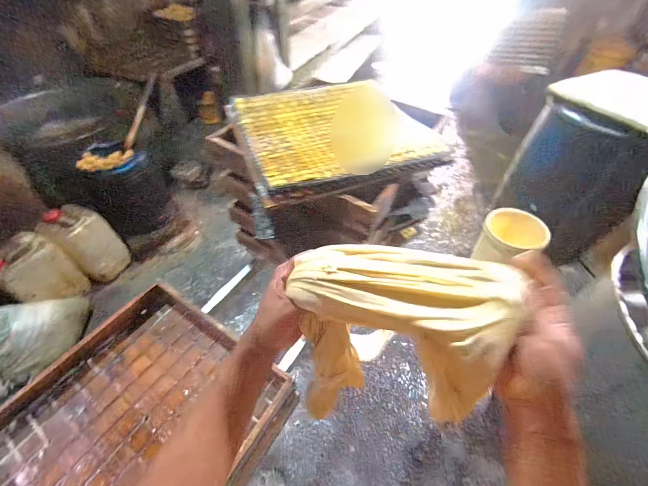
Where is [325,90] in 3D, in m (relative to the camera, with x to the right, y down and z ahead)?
(0.004, -0.510, 0.960)

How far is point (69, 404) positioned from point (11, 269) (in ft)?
3.31

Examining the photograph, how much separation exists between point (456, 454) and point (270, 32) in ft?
6.74

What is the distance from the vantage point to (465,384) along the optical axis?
288mm

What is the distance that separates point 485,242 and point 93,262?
2.22 meters

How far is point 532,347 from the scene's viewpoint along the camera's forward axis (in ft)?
0.88

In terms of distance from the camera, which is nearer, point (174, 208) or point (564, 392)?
point (564, 392)

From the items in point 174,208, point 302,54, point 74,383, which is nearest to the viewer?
point 74,383

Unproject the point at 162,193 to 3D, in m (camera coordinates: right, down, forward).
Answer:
(-1.102, -0.335, 1.955)

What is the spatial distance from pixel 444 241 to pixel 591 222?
2.555 ft

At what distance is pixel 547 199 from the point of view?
1785 mm

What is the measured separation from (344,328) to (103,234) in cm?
186.0

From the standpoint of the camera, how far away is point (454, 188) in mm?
2564

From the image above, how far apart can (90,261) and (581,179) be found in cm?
277.3

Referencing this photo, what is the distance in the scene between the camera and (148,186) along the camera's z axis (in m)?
1.86

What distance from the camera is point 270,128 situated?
0.85m

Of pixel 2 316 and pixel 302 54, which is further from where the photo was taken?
pixel 302 54

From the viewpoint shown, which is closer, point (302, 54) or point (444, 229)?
point (302, 54)

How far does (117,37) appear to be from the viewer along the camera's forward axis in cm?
203.1

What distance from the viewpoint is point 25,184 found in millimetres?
1521

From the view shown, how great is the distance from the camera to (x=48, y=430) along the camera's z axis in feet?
2.33

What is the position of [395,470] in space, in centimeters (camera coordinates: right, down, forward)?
(29.3, 93.4, 117.8)

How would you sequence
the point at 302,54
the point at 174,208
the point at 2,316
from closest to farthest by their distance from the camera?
the point at 2,316 → the point at 302,54 → the point at 174,208
